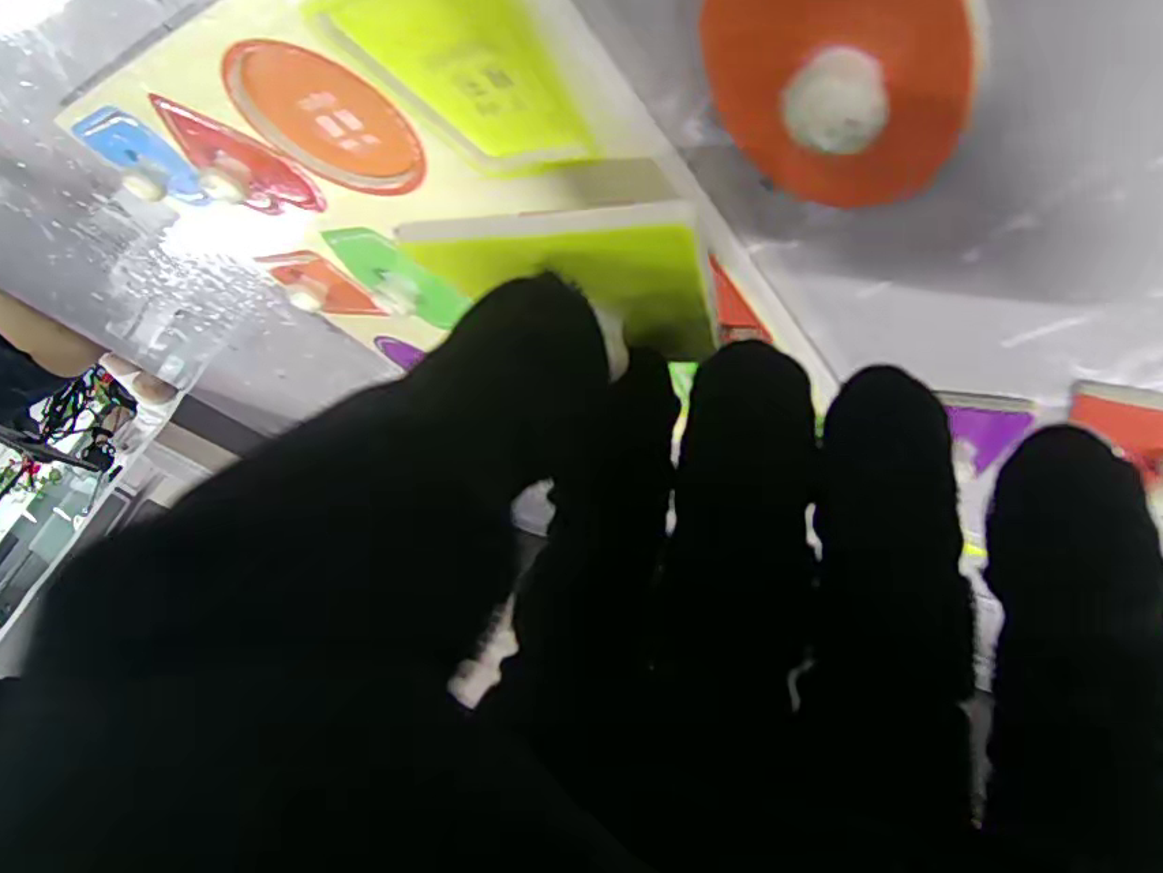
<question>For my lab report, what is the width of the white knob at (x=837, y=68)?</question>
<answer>roughly 14 millimeters</answer>
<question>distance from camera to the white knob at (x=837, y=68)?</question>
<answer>roughly 96 millimeters</answer>
